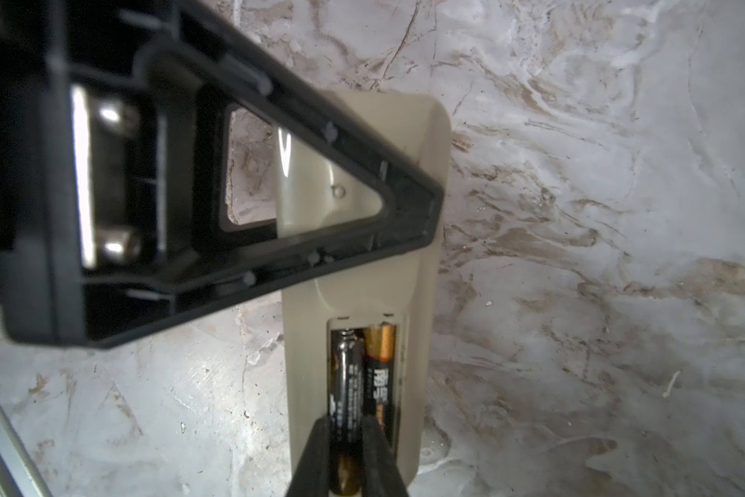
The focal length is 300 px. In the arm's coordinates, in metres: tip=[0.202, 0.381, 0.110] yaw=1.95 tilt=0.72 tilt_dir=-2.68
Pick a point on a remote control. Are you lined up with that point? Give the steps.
Remote control: at (416, 283)
Spot straight below the gripper: (342, 433)
Offset right in the picture ≈ 0.023 m
Offset up in the picture ≈ 0.041 m
Picture right, in the arm's axes = (cos(yaw), sin(yaw)) = (cos(1.95), sin(1.95)) = (-0.370, 0.929)
Picture up, in the arm's axes = (-sin(yaw), cos(yaw)) = (-0.929, -0.370)
Move = offset right * picture right + offset up * picture up = 0.023 * (-0.370, 0.929) + 0.041 * (-0.929, -0.370) = (-0.047, 0.006) m
Target = tip + move = (0.202, 0.381) + (-0.047, 0.006) = (0.155, 0.387) m
Length of the move = sqrt((-0.047)^2 + 0.006^2) = 0.047 m
Lined up (within 0.02 m)? 0.047 >= 0.02, so no
